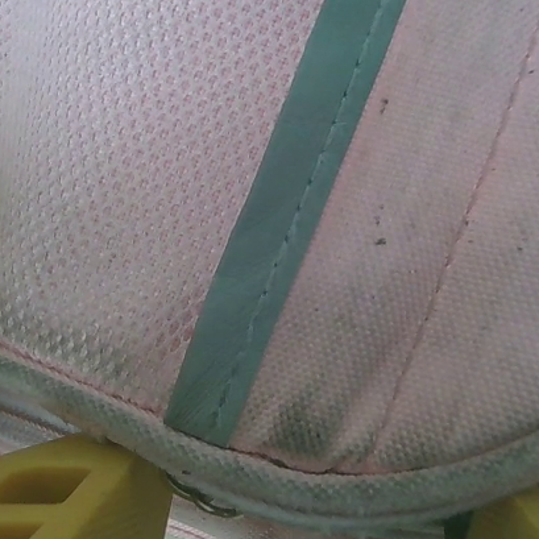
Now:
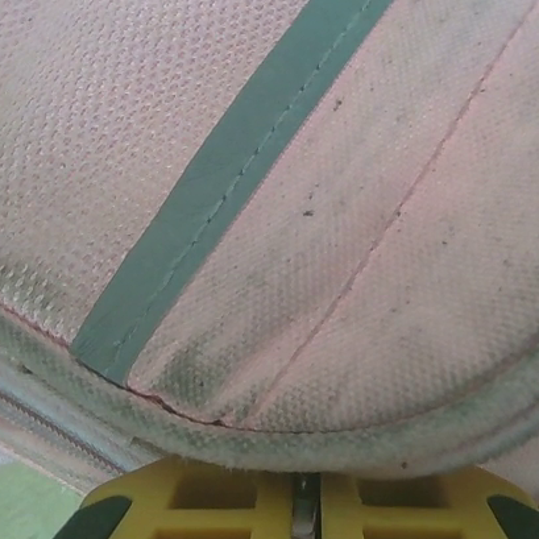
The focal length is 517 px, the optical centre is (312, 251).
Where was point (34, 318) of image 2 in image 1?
moved
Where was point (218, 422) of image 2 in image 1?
moved
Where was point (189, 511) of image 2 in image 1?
on the gripper
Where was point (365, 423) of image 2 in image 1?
moved
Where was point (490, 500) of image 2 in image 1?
on the gripper
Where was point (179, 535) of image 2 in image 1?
on the gripper
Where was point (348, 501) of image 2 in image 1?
on the gripper
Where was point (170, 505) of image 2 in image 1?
on the gripper
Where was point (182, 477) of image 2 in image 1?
on the gripper
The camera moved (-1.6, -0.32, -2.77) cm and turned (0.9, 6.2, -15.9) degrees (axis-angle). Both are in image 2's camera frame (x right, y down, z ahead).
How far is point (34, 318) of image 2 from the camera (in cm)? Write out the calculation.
In image 1: it moved, so can't triangulate
Depth by eye: about 7.3 cm
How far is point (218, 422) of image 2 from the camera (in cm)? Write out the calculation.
In image 1: it moved, so can't triangulate
Depth by eye: about 6.8 cm
